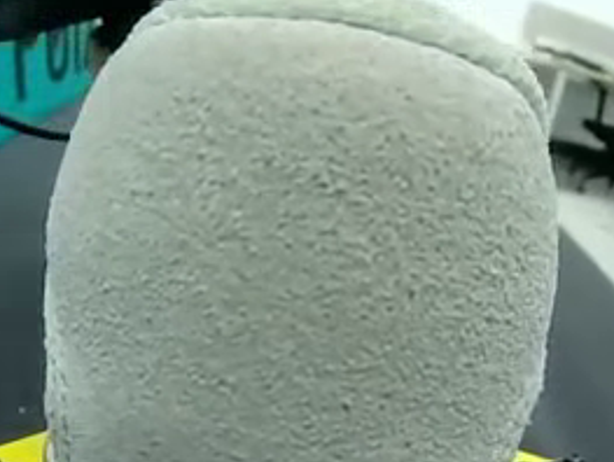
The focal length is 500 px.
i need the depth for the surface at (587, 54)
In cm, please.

309.8

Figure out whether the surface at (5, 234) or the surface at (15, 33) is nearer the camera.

surface at (15, 33)

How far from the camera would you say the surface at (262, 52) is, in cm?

5.3

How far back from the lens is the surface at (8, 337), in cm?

15.7

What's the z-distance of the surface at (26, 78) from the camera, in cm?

35.1

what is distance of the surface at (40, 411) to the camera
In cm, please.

13.1

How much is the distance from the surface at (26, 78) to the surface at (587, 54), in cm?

380.3

